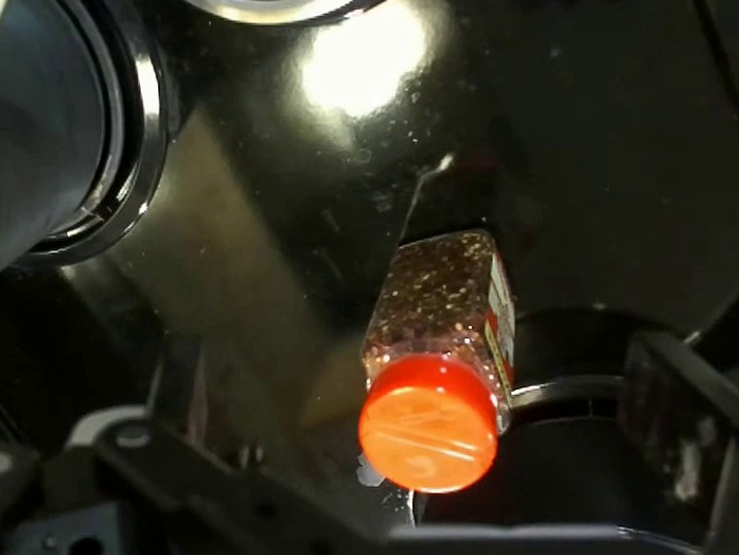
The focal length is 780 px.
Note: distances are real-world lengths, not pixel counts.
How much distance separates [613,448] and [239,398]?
0.770 ft

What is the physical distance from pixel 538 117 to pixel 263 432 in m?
0.276

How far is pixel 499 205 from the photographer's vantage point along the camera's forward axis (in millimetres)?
428

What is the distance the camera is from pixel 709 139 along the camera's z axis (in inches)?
15.51

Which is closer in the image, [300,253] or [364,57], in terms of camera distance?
[364,57]

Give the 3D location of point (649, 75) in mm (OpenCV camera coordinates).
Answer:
(129, -94, 386)

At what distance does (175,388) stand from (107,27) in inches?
13.45

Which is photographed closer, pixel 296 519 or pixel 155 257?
pixel 296 519

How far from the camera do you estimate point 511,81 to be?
0.398 metres

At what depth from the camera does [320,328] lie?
1.593 feet

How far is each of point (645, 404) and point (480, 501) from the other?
14.05 inches

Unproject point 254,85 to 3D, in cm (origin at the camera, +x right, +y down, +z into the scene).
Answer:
(-6.3, -10.5, 42.3)

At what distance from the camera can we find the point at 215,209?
462mm

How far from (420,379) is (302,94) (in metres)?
0.181

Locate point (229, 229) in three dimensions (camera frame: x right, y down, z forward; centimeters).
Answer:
(-8.5, -2.9, 46.7)

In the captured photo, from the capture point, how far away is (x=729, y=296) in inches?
16.83

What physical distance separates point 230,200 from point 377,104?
0.350 feet

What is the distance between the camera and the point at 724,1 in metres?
0.362

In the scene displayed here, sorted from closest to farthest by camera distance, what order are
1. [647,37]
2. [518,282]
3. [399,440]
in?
[399,440] < [647,37] < [518,282]

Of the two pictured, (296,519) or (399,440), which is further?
(399,440)

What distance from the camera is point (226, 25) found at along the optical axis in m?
0.411

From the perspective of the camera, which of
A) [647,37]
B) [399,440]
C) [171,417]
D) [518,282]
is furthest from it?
[518,282]

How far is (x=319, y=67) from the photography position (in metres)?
0.412
